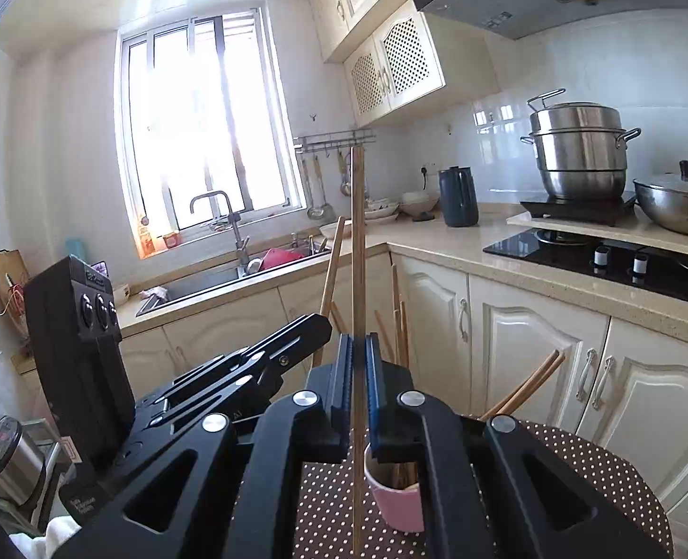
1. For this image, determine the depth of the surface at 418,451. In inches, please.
Approx. 2.6 inches
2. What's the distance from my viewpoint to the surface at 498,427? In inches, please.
Approx. 2.5 inches
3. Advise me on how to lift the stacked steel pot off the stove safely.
Grip both side handles with oven mitts and keep it level, as it may be hot and its stacked parts could shift.
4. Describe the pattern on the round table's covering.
White polka dots on dark brown
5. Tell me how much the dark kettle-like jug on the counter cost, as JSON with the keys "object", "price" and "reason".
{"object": "dark jug", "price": null, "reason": "The price can't be told from the photo."}
